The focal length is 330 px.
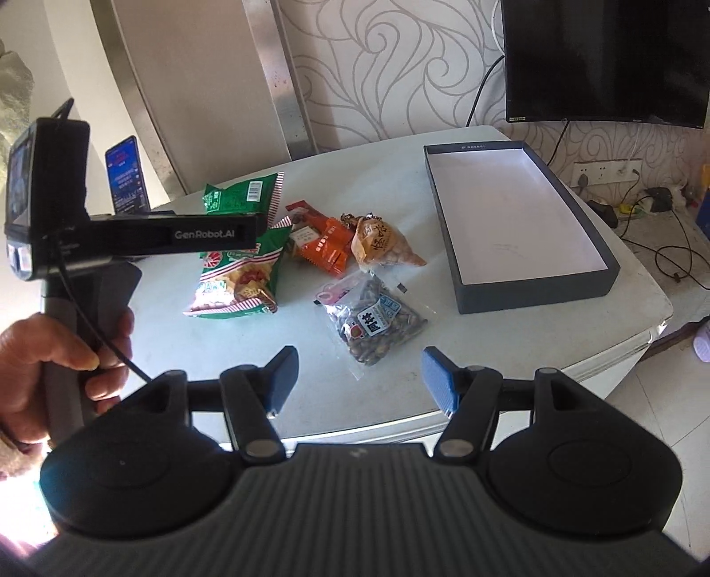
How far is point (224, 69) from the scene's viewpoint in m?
0.54

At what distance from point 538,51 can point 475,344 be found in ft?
2.15

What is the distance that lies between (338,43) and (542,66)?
45.0 centimetres

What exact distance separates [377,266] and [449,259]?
80 mm

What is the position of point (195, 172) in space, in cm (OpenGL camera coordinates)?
(-39.7, 24.5, -69.9)

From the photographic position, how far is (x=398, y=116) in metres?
0.71

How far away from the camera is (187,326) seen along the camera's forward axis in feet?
1.18

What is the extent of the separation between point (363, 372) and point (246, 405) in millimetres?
219

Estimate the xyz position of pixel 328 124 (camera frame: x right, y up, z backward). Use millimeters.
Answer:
(-73, 348, -708)

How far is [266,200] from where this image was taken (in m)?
0.42

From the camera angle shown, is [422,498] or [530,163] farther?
[530,163]

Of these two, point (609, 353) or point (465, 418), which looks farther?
point (609, 353)

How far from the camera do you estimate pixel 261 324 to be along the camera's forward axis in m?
0.34

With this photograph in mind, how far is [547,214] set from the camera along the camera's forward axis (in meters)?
0.38

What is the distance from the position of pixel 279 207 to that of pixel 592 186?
969mm

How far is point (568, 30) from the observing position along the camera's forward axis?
465mm

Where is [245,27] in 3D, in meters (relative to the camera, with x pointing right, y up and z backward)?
(-0.227, 0.488, -0.486)

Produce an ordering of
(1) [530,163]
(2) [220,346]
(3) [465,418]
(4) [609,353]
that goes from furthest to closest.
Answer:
(1) [530,163] > (2) [220,346] > (4) [609,353] > (3) [465,418]

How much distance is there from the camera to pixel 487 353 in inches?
10.63

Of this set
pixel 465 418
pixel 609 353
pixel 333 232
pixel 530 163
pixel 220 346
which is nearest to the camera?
pixel 465 418

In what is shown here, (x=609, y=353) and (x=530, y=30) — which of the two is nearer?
(x=609, y=353)

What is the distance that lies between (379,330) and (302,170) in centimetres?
40.8

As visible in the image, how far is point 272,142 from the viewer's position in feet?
2.22
